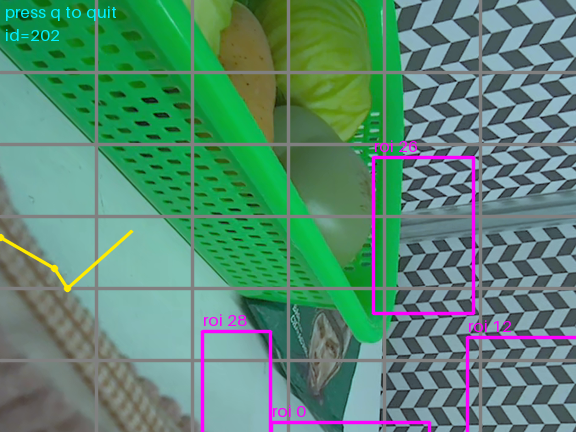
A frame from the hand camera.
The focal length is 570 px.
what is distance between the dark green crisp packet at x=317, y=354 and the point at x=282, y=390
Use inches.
Just about 2.0 inches.
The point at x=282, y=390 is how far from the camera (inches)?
Somewhere near 19.4 inches.
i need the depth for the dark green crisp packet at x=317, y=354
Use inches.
Depth: 18.6 inches.
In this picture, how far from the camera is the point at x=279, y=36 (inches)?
About 14.4 inches.
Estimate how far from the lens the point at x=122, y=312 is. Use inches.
Approximately 12.0 inches.
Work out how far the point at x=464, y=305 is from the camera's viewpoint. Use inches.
Close to 32.6 inches.
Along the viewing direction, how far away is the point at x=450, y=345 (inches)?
Roughly 32.1 inches.
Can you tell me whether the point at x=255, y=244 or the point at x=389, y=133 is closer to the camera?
the point at x=255, y=244
